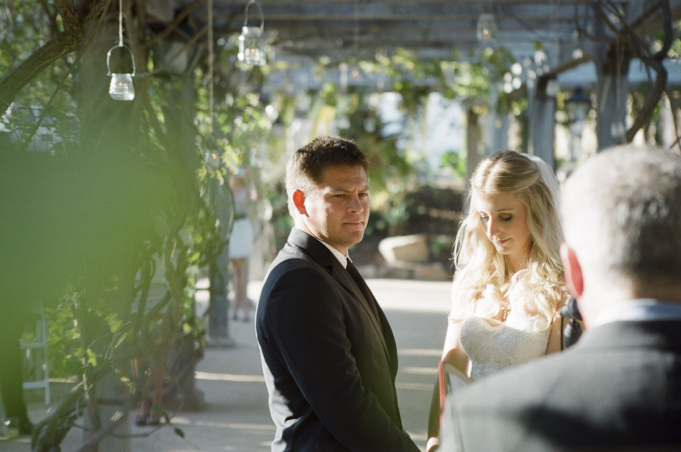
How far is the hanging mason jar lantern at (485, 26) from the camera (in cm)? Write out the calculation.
Opposite edges: (486, 12), (486, 42)
Real size: about 23.6 cm
Size in pixels = 42 - 12 = 30 px
Focal length: about 660 px
Depth = focal length * real size / size in pixels = 660 * 23.6 / 30 = 519.2 cm
